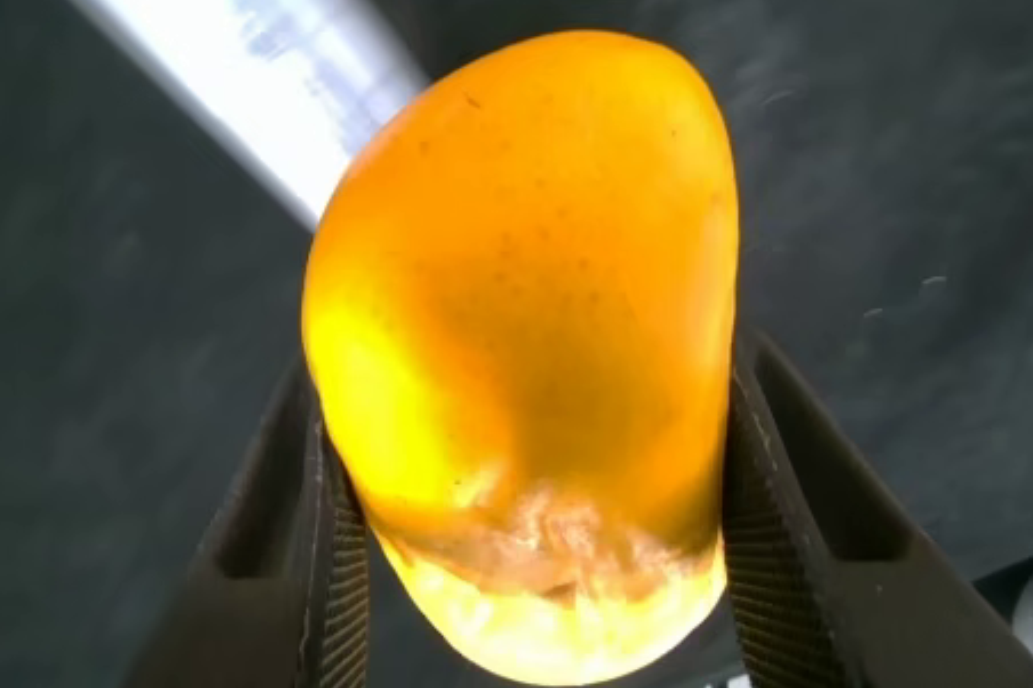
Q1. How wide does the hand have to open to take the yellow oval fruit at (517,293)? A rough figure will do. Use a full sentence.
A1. The real width of the yellow oval fruit at (517,293) is roughly 2 inches.

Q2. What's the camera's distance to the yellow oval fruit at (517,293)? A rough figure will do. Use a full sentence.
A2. From the lens, the yellow oval fruit at (517,293) is about 3 inches away.

